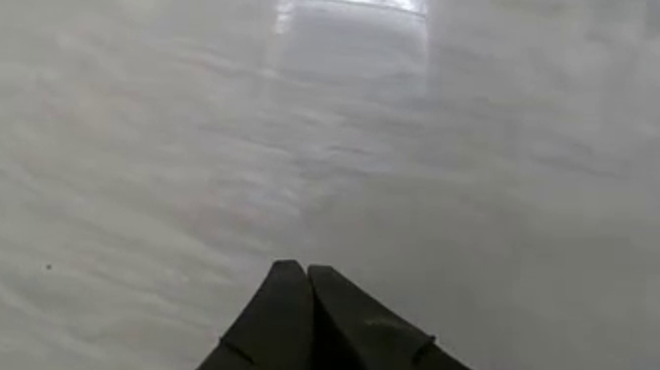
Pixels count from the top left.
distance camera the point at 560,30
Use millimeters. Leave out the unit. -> 118
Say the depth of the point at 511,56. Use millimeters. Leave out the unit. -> 120
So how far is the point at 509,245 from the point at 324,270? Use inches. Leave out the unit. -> 1.5
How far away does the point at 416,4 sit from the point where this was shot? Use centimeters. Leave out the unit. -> 12.1
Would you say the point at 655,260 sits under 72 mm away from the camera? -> no
